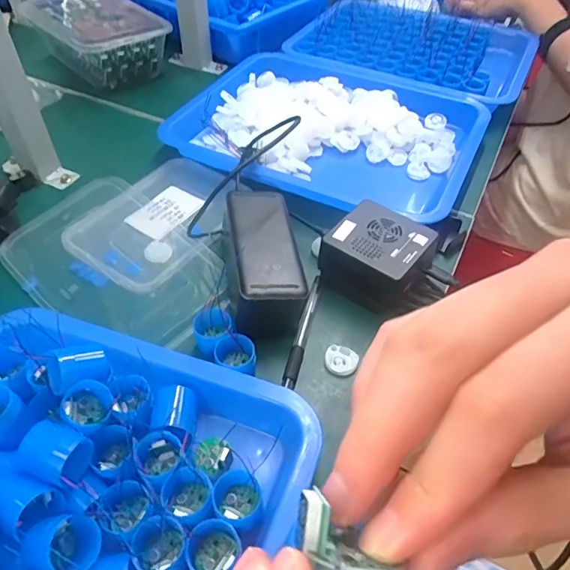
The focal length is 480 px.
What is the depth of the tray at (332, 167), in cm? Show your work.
Edges: (170, 115), (463, 186)
Real span ≈ 35.6 cm
Span in the image = √((463 - 170)² + (186 - 115)²) = 301 px
Depth = focal length × real span / span in the image = 480 × 35.6 / 301 = 56.8 cm
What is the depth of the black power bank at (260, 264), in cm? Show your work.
Edges: (256, 191), (274, 337)
Real span ≈ 12.6 cm
Span in the image = √((274 - 256)² + (337 - 191)²) = 147 px
Depth = focal length × real span / span in the image = 480 × 12.6 / 147 = 41.1 cm
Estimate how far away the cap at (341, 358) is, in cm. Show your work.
Edges: (324, 360), (359, 360)
Real span ≈ 2.7 cm
Span in the image = 359 - 324 = 35 px
Depth = focal length × real span / span in the image = 480 × 2.7 / 35 = 37.0 cm
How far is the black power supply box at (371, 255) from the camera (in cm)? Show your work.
Edges: (328, 231), (418, 279)
Real span ≈ 8.9 cm
Span in the image = √((418 - 328)² + (279 - 231)²) = 102 px
Depth = focal length × real span / span in the image = 480 × 8.9 / 102 = 41.9 cm
